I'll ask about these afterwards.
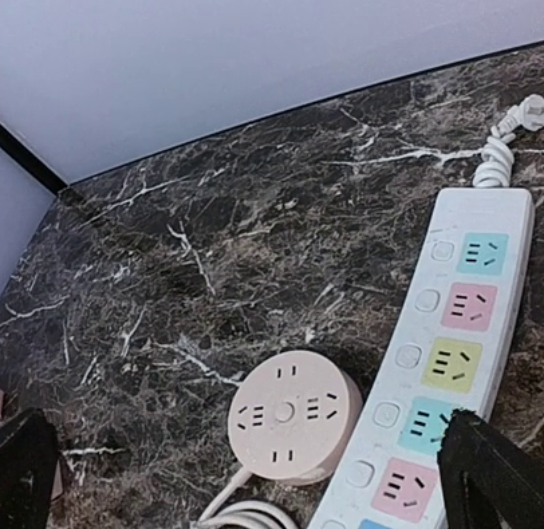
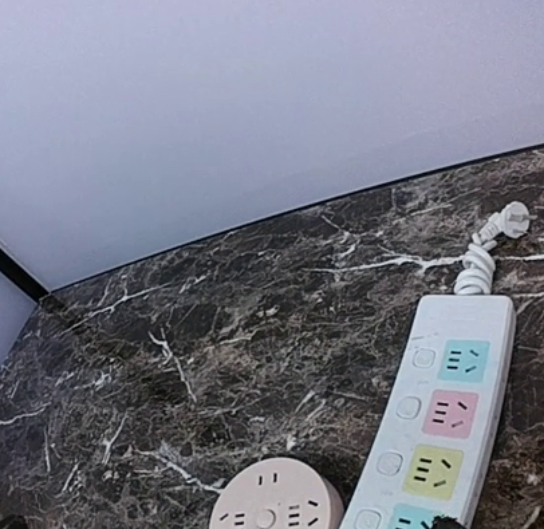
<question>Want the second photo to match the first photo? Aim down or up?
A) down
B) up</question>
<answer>A)</answer>
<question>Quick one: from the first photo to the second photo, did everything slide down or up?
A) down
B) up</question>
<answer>A)</answer>
